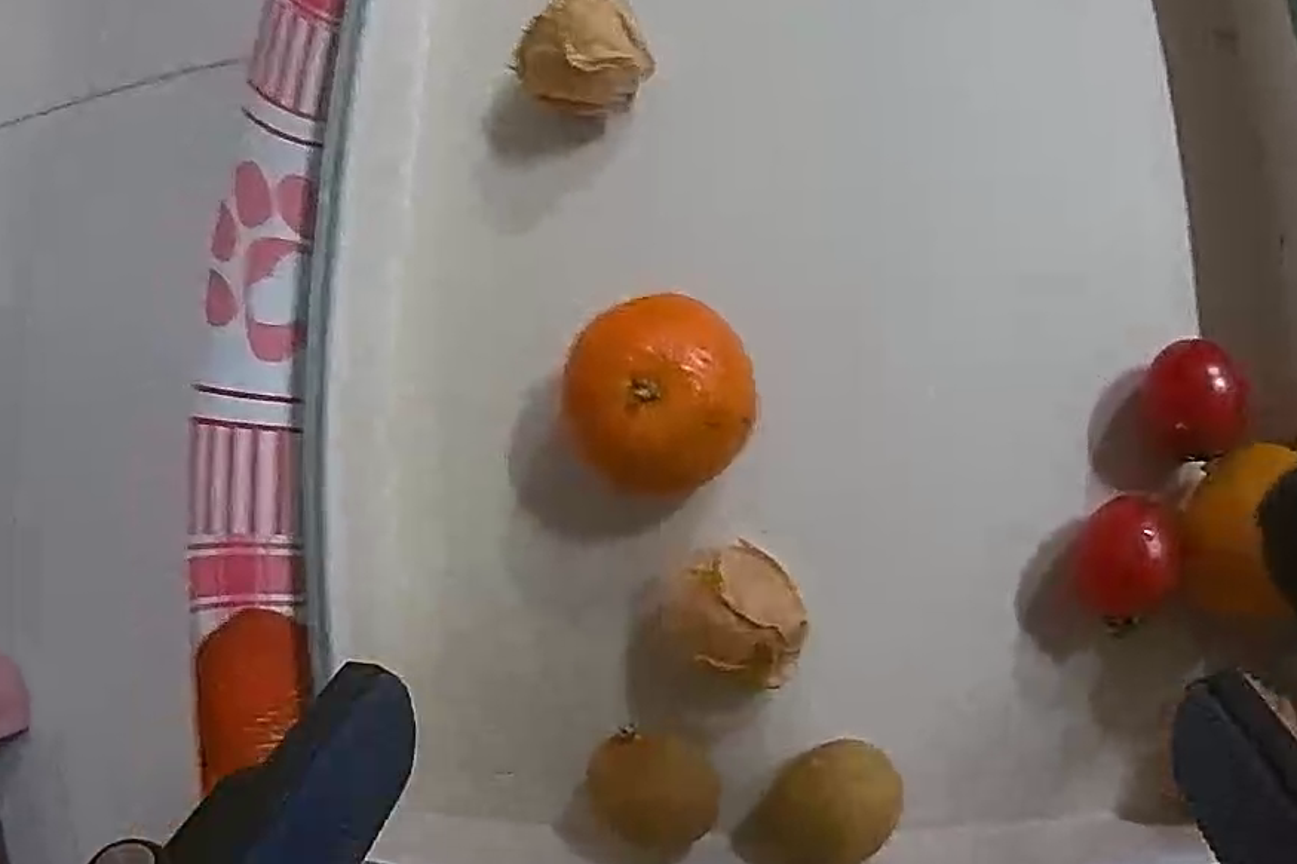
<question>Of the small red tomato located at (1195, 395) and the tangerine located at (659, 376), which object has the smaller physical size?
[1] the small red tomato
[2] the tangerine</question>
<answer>1</answer>
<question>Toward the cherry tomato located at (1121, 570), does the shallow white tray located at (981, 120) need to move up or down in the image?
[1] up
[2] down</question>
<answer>2</answer>
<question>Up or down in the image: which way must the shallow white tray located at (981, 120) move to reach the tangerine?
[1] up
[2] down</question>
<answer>2</answer>
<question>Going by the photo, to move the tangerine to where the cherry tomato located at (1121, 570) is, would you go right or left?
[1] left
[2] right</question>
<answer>2</answer>
